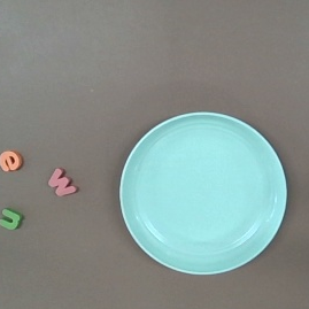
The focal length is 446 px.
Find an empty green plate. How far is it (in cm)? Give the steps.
Pixel: (202, 193)
Opposite edges: (119, 193), (286, 193)
Apparent size = 286 - 119 = 167 px
True size ≈ 19.8 cm
Depth = focal length · true size / apparent size = 446 · 19.8 / 167 = 52.9 cm
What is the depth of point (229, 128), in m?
0.53
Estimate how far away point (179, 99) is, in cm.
53.6
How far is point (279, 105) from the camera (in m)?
0.53
